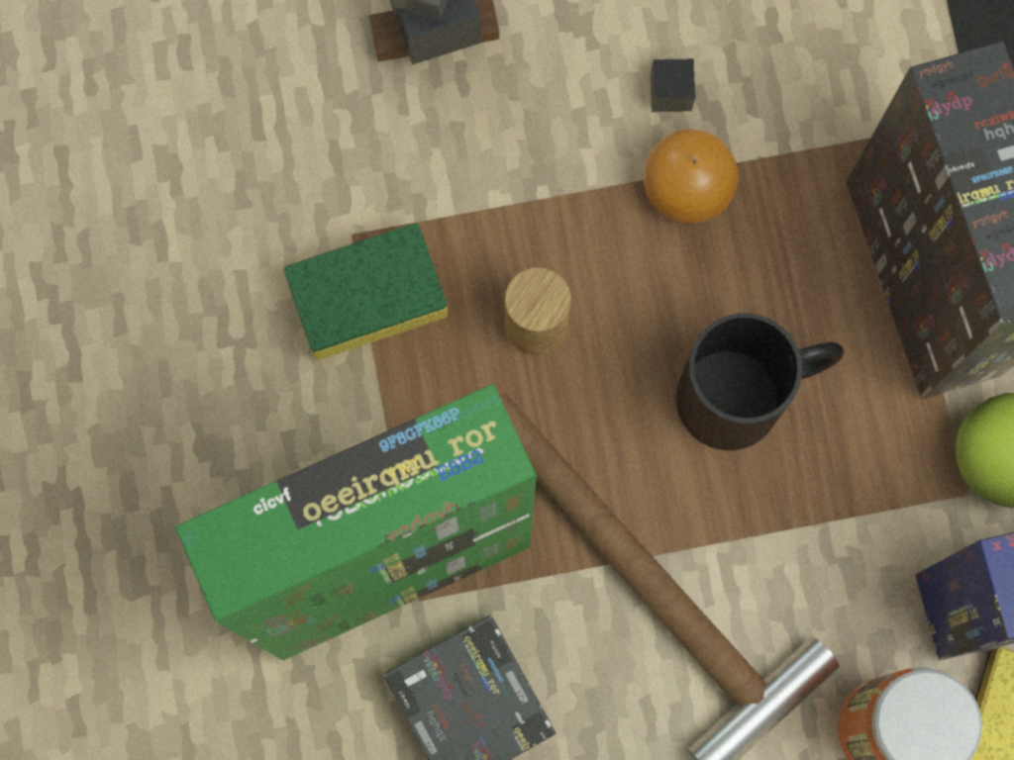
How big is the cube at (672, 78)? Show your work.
Actual size ≈ 3.6 cm
Edge pixels: (672, 59), (672, 111)
Apparent size = 111 - 59 = 52 px
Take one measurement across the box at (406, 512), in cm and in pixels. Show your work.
Actual size ≈ 17.9 cm
Edge pixels: (207, 603), (528, 458)
Apparent size = √((528 - 207)² + (603 - 458)²) = 352 px
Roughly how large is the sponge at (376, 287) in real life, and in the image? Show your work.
Actual size ≈ 9.5 cm
Edge pixels: (299, 313), (434, 269)
Apparent size = √((434 - 299)² + (313 - 269)²) = 142 px
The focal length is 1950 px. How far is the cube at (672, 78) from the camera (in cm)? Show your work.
Distance = focal length · actual size / apparent size = 1950 · 3.6 / 52 = 135.0 cm
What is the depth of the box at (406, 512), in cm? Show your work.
Distance = focal length · actual size / apparent size = 1950 · 17.9 / 352 = 99.2 cm
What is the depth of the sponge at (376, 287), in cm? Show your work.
Distance = focal length · actual size / apparent size = 1950 · 9.5 / 142 = 130.5 cm
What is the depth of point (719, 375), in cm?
132.1
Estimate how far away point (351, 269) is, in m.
1.308
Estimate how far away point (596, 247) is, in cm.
134.4
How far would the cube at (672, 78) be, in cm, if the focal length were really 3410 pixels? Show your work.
Distance = focal length · actual size / apparent size = 3410 · 3.6 / 52 = 236.1 cm
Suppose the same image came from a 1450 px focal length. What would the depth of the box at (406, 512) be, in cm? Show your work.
Distance = focal length · actual size / apparent size = 1450 · 17.9 / 352 = 73.7 cm
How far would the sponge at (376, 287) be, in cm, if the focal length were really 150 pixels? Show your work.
Distance = focal length · actual size / apparent size = 150 · 9.5 / 142 = 10.0 cm
